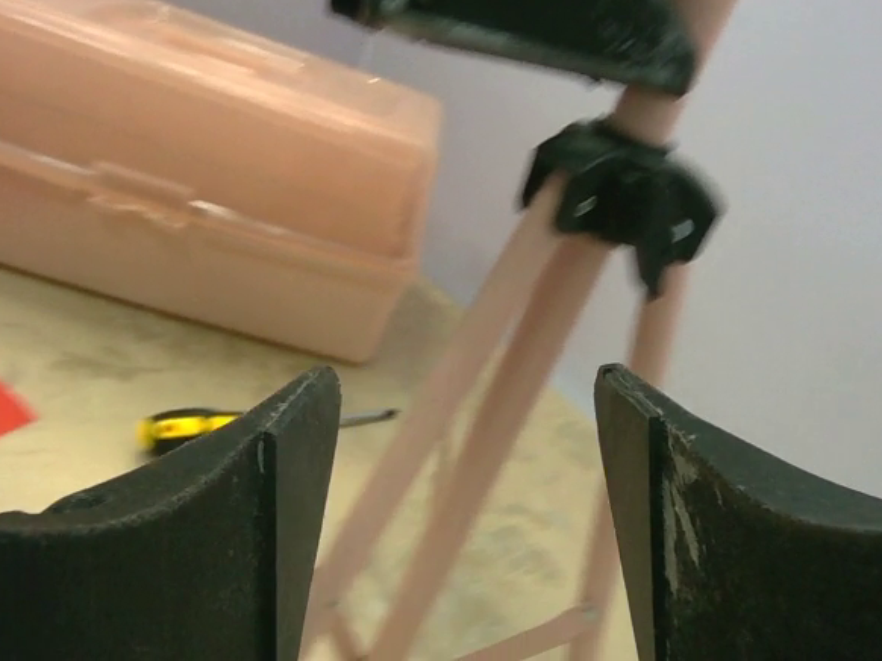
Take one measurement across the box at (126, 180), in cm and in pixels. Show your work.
Real size ~ 25.3 cm
Opposite edges: (94, 290), (179, 9)
Size in the image = sqrt((179 - 94)**2 + (290 - 9)**2) = 294 px
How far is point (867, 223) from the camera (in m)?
0.51
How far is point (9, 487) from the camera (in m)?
0.38
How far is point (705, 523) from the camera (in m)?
0.08
